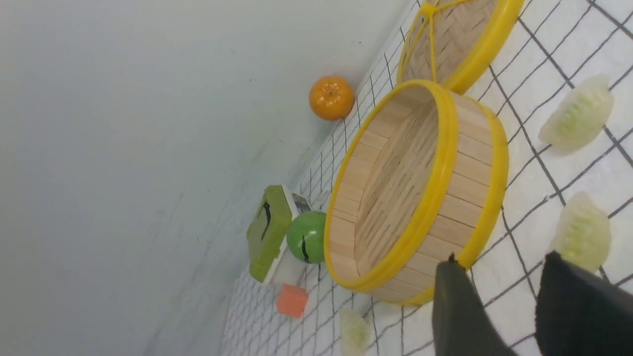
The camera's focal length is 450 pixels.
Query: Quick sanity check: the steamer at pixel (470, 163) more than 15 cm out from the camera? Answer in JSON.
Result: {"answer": true}
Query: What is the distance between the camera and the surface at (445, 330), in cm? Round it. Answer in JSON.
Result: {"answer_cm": 9}
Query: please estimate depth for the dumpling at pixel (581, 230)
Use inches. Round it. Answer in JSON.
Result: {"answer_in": 10}
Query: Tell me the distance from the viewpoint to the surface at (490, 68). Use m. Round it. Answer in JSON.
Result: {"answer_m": 0.44}
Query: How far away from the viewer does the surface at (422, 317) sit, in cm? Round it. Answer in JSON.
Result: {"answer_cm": 41}
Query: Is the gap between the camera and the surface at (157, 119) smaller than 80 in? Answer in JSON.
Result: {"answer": true}
